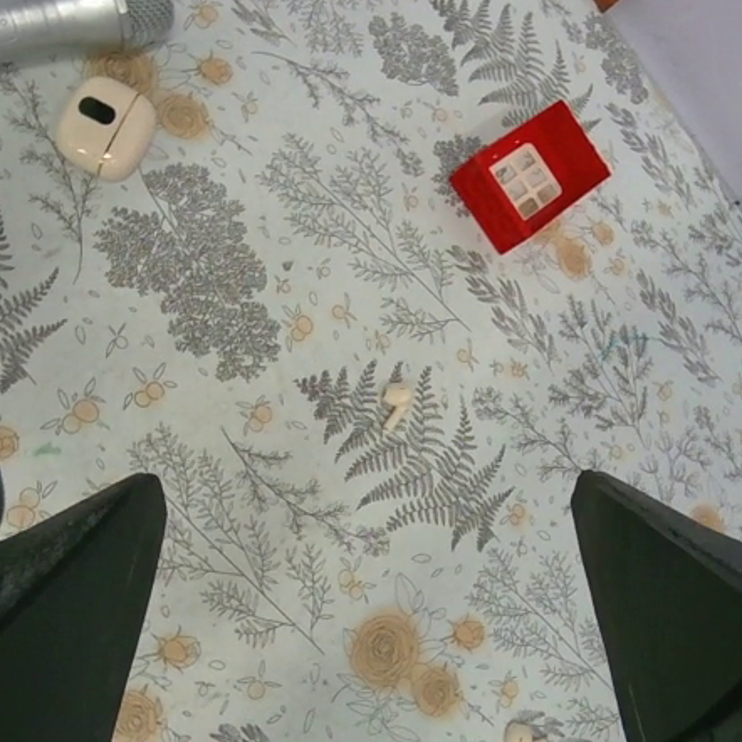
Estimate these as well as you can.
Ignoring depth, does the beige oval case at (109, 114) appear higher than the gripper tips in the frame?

yes

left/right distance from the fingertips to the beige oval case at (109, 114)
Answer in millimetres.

138 left

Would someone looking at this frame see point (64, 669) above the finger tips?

no

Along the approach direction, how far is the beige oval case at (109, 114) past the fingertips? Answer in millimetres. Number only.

281

